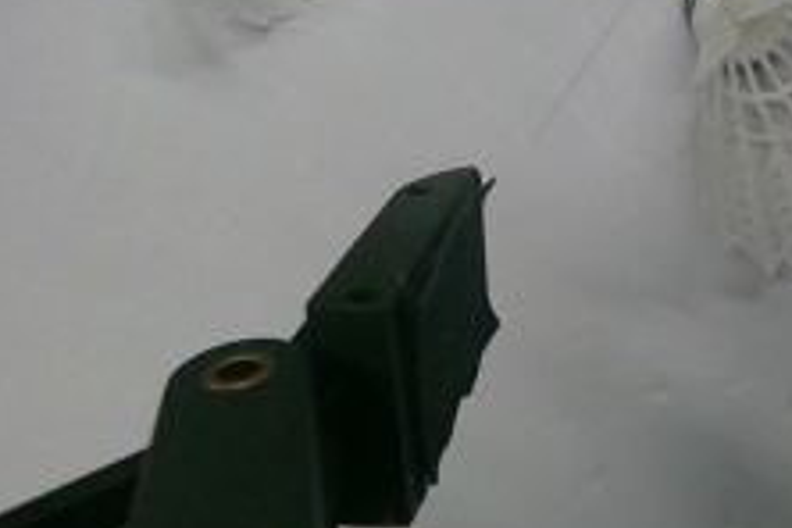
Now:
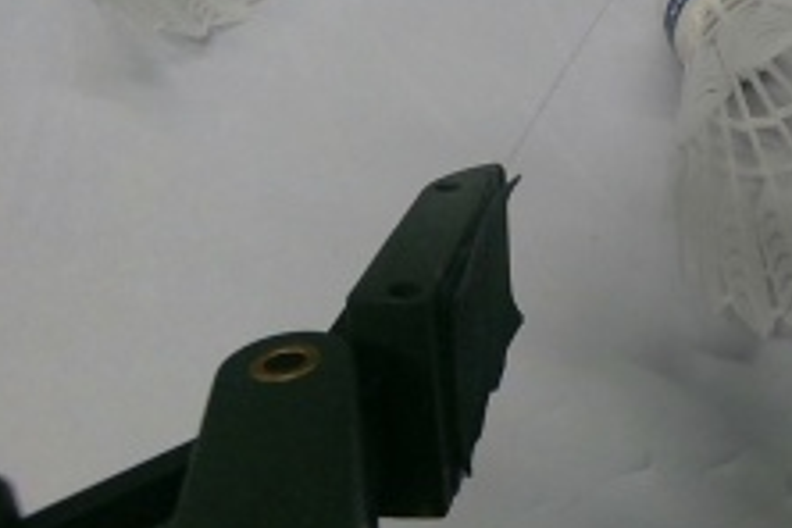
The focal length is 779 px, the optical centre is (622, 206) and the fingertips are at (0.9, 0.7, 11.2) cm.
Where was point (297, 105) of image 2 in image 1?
[349, 85]
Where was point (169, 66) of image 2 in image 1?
[232, 51]
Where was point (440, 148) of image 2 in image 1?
[478, 122]
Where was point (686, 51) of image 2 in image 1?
[702, 30]
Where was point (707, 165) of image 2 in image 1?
[719, 129]
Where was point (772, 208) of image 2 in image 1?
[778, 169]
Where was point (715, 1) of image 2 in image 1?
out of view
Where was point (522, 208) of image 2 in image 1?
[552, 172]
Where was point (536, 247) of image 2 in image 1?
[565, 204]
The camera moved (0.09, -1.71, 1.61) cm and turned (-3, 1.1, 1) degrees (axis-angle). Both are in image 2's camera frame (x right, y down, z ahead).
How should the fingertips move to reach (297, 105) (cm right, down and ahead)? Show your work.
In image 1: (349, 85)
Lens distortion: small
With the camera's turn undone = (349, 85) rotated by (3, -1.1, -1) degrees = (327, 47)
Parallax in y = 47 - 105 = -58 px
Pixels from centre = 47 - 206 = -159 px
Depth = (focal length × move down - pixels from centre × move ahead) / parallax = (779 × (-1.71) - (-159) × 1.61) / (-58) = (-1332.09 - (-255.99)) / (-58) = -1076.1 / (-58) = 18.6 cm
Right of the camera = (x - centre x) × depth / focal length = (297 - 622) × 18.6 / 779 = -7.8 cm
Down from the camera = (y - centre y) × depth / focal length = (105 - 206) × 18.6 / 779 = -2.4 cm
Offset = (right, down, depth) - fingertips = (-7.8, -2.4, 18.6) - (0.9, 0.7, 11.2) = (-8.7, -3.1, 7.4) cm
Between the fingers? no
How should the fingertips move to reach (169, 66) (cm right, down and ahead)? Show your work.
In image 1: (232, 51)
Lens distortion: small
With the camera's turn undone = (232, 51) rotated by (3, -1.1, -1) degrees = (205, 13)
Parallax in y = 13 - 66 = -53 px
Pixels from centre = 13 - 206 = -193 px
Depth = (focal length × move down - pixels from centre × move ahead) / parallax = (779 × (-1.71) - (-193) × 1.61) / (-53) = (-1332.09 - (-310.73)) / (-53) = -1021.36 / (-53) = 19.3 cm
Right of the camera = (x - centre x) × depth / focal length = (169 - 622) × 19.3 / 779 = -11.2 cm
Down from the camera = (y - centre y) × depth / focal length = (66 - 206) × 19.3 / 779 = -3.5 cm
Offset = (right, down, depth) - fingertips = (-11.2, -3.5, 19.3) - (0.9, 0.7, 11.2) = (-12.1, -4.2, 8.1) cm
Between the fingers? no
